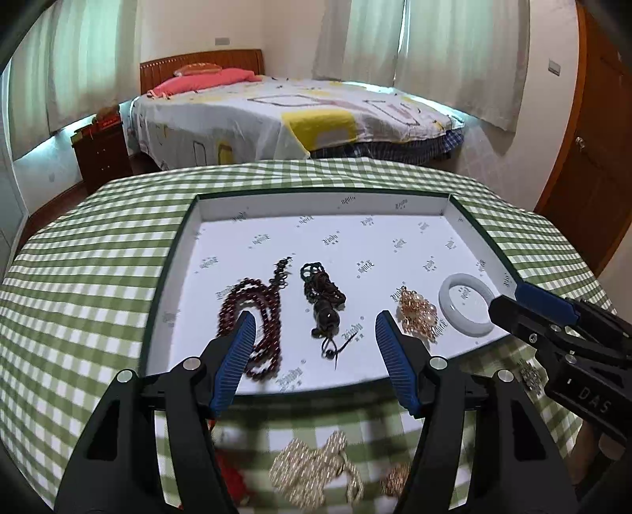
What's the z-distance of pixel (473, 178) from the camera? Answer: 137.8 cm
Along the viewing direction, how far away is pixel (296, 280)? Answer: 21.1 cm
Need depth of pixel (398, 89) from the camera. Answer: 137.8 cm
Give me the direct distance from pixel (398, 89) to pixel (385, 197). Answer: 163.9 cm
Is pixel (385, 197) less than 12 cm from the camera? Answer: no
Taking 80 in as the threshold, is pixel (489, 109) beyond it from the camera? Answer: no
